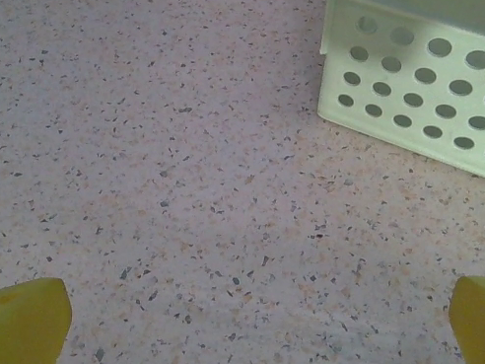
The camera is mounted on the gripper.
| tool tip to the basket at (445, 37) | 0.122 m |
